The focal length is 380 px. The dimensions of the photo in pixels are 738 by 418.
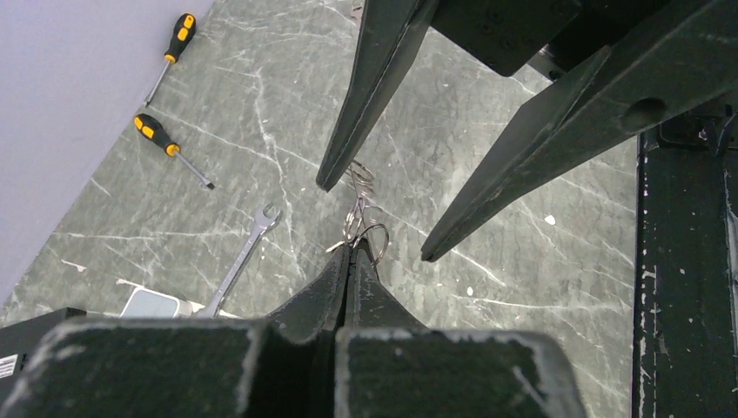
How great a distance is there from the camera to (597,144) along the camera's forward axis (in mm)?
98

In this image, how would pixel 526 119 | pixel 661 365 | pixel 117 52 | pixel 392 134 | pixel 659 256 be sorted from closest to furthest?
pixel 526 119
pixel 661 365
pixel 659 256
pixel 392 134
pixel 117 52

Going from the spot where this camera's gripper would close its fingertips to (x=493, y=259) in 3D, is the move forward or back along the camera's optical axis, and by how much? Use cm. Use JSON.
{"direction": "forward", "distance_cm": 21.2}

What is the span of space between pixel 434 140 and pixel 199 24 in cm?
53.3

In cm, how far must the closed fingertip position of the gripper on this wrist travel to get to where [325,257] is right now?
26.1

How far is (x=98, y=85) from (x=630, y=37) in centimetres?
67.5

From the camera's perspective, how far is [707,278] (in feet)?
1.011

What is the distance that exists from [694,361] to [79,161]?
2.460 feet

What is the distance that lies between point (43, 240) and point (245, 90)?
1.160ft

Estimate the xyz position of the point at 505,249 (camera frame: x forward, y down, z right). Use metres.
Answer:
(0.363, 0.037, 0.133)

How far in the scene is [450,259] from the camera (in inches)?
14.63

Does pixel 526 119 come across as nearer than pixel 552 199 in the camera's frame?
Yes

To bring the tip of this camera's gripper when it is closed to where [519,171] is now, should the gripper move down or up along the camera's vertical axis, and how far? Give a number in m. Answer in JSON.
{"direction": "up", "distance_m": 0.029}

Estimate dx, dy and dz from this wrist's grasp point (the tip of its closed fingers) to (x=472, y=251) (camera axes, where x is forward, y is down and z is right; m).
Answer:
(0.221, 0.022, 0.109)

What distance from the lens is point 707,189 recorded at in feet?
1.114

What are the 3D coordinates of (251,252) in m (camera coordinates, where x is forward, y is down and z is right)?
(0.429, 0.047, -0.133)

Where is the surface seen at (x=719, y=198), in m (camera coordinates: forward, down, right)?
(0.334, -0.012, 0.316)

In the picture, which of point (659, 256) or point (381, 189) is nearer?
point (659, 256)

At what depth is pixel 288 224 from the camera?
43.6cm

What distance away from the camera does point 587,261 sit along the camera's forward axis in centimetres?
34.0

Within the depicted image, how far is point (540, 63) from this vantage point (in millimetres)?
142

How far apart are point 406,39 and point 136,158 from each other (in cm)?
57.8

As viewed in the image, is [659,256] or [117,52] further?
[117,52]

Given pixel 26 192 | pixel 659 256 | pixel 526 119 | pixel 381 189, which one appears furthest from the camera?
pixel 26 192

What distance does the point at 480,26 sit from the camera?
13.2 centimetres

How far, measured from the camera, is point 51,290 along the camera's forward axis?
18.75 inches

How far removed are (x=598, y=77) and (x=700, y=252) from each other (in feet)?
1.077
